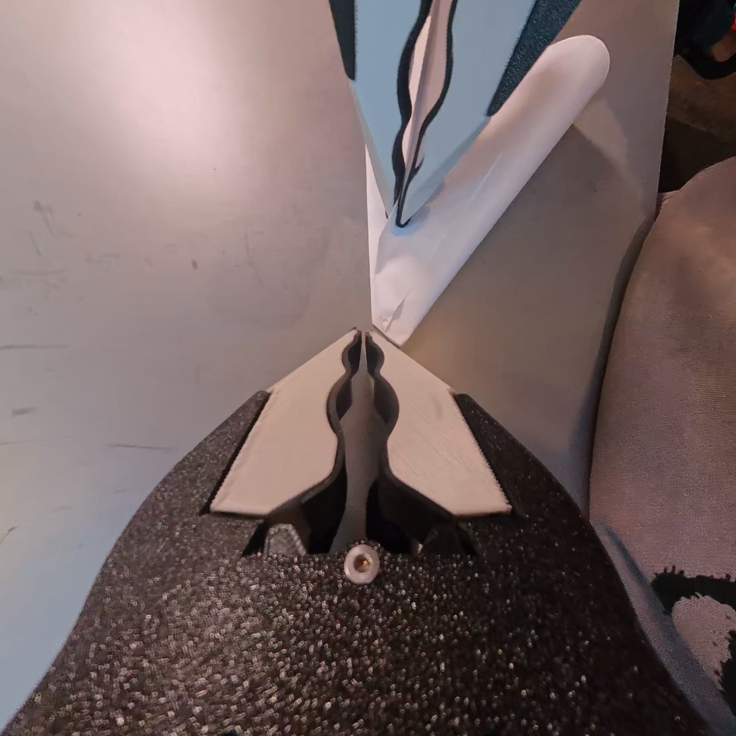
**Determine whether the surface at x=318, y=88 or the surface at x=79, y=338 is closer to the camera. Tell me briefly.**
The surface at x=79, y=338, I think.

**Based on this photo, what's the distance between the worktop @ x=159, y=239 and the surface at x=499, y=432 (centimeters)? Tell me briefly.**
Looks like 18.5 cm.

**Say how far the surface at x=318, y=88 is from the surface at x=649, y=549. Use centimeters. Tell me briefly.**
30.2 cm or so.

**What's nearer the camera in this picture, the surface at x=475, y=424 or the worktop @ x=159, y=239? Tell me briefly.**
Going with the surface at x=475, y=424.

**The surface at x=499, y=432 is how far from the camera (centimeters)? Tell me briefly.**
Roughly 8.3 cm from the viewpoint.

